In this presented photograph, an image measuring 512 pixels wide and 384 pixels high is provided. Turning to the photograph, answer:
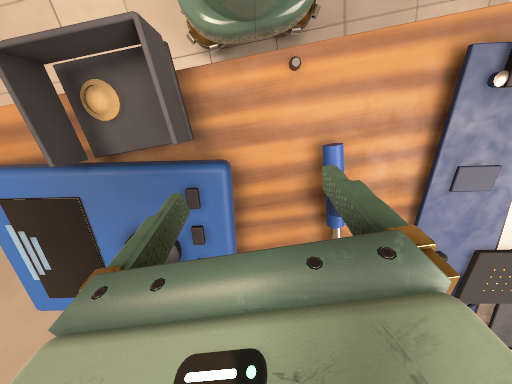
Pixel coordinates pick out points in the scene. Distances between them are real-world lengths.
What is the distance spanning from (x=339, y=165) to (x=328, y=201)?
5.4 centimetres

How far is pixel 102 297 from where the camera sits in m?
0.062

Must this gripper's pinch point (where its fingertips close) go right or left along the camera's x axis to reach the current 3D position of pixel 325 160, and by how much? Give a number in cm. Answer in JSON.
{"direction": "right", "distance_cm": 10.3}

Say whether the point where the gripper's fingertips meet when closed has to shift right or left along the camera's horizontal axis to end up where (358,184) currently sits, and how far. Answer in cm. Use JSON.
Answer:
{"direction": "right", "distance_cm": 6.3}

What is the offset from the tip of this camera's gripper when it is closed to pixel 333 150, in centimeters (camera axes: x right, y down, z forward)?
(10.9, -5.6, 10.7)

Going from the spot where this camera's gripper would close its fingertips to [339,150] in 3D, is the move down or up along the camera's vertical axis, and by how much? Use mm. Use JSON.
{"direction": "up", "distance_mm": 56}

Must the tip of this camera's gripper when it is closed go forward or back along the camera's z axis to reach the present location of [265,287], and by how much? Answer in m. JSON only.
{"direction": "back", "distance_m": 0.099}

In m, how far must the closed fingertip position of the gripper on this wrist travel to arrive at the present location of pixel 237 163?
0.148

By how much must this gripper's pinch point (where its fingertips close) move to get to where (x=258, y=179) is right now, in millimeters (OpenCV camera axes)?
(7, -19, 149)

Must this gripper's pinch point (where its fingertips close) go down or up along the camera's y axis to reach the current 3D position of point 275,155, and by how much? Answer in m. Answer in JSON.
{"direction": "up", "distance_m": 0.054}

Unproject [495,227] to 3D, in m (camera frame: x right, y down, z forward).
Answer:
(0.396, 0.059, 0.314)

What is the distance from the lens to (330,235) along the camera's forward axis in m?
0.338

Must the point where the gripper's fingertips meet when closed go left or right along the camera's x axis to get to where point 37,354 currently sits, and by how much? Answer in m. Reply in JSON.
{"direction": "left", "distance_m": 0.053}

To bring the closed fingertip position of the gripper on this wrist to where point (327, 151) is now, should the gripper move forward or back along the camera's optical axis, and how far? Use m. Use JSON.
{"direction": "forward", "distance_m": 0.112}

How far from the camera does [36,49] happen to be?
19.3cm

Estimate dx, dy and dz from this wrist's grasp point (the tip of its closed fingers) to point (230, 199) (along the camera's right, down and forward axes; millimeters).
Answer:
(-33, 12, 120)

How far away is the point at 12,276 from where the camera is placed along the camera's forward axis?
100.6 centimetres

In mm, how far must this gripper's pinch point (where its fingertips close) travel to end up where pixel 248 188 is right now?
154

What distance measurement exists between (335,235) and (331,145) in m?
0.146
